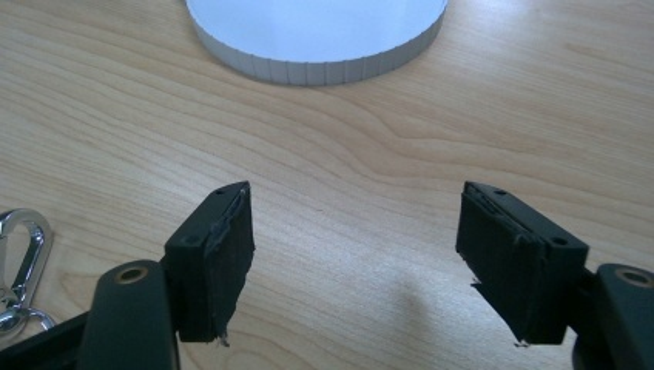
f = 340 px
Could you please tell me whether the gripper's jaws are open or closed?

Open, spread apart

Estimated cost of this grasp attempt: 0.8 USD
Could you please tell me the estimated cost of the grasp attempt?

0.8 USD

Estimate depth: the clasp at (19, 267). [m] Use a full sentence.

The clasp at (19, 267) is at a depth of 0.136 metres.

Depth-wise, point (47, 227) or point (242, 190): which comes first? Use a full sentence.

Of point (47, 227) and point (242, 190), the lower depth value goes to point (242, 190).

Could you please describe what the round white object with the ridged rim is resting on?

It is resting on a light wooden surface with visible grain.

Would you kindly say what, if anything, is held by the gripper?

The gripper isn't holding anything.

